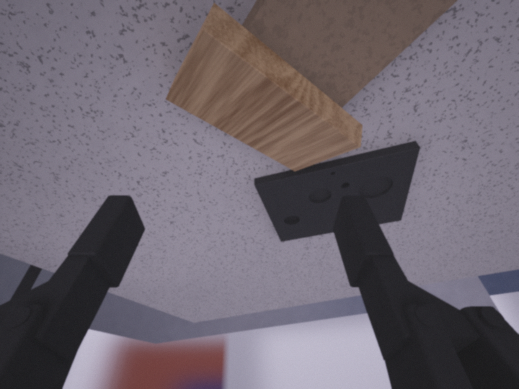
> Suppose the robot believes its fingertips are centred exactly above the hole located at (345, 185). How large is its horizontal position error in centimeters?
16.9
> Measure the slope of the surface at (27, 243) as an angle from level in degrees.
0
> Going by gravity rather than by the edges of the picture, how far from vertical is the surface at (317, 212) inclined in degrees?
90
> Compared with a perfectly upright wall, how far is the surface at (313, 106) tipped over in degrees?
25
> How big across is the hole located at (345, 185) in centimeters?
0.9
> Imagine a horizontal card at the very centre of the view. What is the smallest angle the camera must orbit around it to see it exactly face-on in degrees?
50
